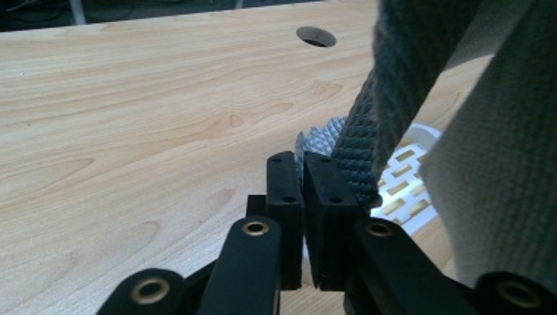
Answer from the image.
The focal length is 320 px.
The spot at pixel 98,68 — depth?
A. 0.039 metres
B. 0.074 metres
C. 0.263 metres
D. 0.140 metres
C. 0.263 metres
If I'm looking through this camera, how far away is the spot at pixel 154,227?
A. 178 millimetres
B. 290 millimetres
A. 178 millimetres
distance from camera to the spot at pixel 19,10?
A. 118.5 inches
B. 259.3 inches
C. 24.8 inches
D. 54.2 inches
D. 54.2 inches
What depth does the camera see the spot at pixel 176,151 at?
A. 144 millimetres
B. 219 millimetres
B. 219 millimetres
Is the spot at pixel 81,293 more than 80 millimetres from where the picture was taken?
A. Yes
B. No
A. Yes
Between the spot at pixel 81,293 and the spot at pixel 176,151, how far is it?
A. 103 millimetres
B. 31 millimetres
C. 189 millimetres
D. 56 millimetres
A. 103 millimetres
